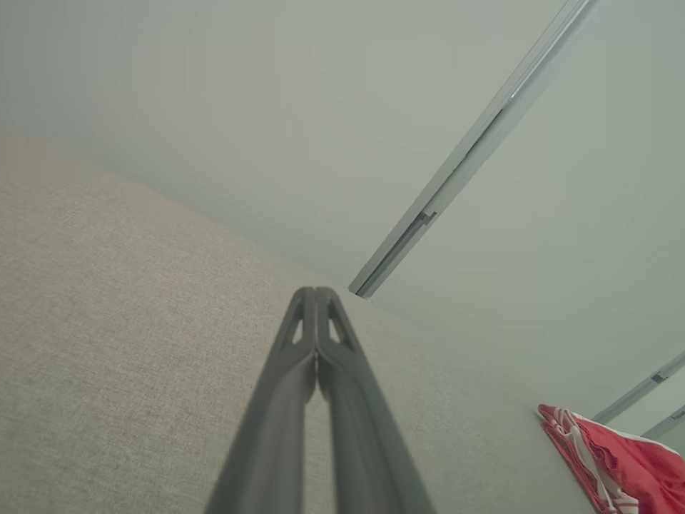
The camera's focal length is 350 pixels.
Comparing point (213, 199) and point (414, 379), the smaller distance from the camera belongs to point (414, 379).
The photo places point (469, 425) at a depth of 38.6 cm.
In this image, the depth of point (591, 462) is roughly 44.7 cm.
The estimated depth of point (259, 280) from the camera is 37.6 cm.
